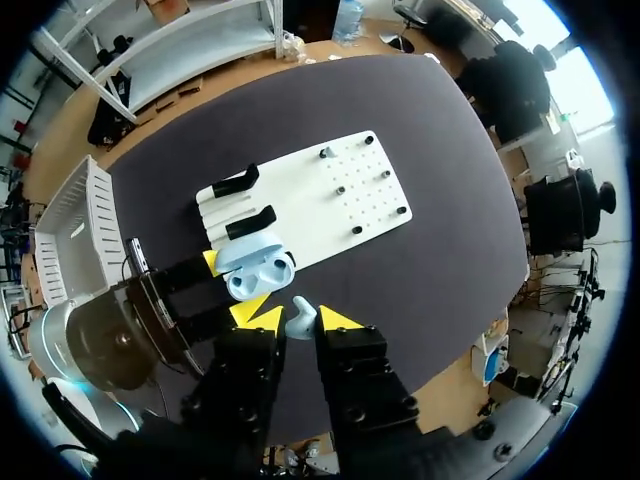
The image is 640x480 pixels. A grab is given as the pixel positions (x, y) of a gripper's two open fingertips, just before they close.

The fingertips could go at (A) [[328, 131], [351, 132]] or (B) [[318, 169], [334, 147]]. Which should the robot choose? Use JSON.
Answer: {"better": "B", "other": "misses"}

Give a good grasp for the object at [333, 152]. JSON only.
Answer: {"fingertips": [[319, 174], [334, 143]]}

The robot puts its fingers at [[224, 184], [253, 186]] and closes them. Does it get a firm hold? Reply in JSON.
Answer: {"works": false, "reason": "too_narrow"}

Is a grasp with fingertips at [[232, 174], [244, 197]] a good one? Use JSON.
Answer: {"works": true}

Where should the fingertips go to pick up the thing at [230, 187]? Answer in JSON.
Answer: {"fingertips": [[233, 172], [243, 198]]}

